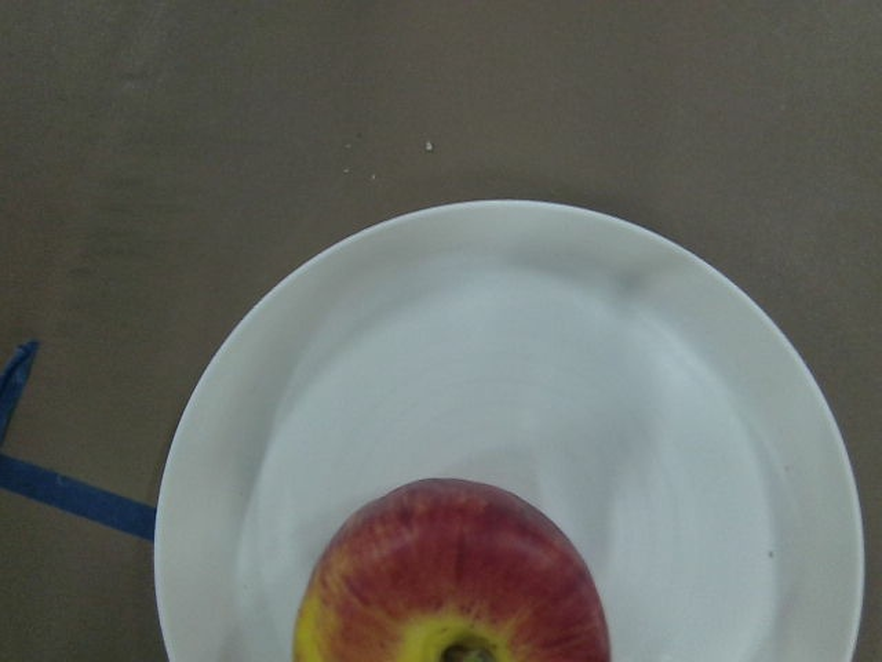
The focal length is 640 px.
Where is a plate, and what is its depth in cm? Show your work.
Location: (540, 350)
Endpoints: (177, 431), (837, 431)
Apparent size = 837 − 177 = 660 px
Actual size ≈ 18.2 cm
Distance from the camera = focal length × actual size / apparent size = 640 × 18.2 / 660 = 17.6 cm
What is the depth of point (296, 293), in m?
0.182
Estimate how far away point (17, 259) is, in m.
0.203
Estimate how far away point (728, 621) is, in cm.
17.8
